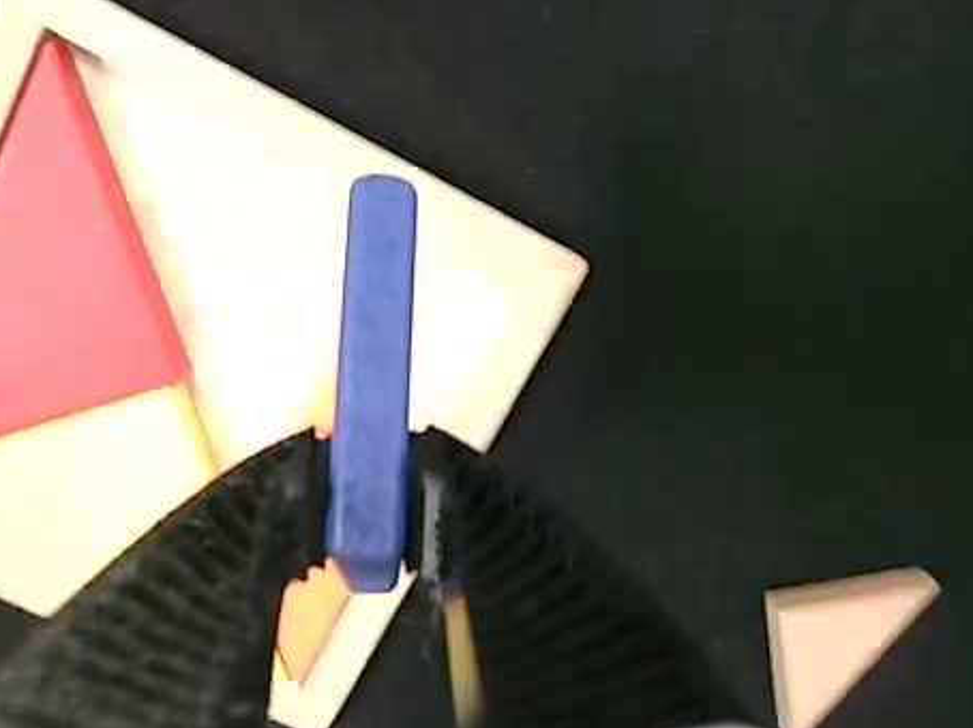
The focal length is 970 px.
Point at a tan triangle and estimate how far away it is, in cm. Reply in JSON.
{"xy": [845, 634], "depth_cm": 21.1}
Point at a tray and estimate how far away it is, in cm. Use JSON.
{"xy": [273, 200], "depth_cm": 19.4}
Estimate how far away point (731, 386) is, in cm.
20.7
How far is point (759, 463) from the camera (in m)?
0.211
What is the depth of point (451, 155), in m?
0.195
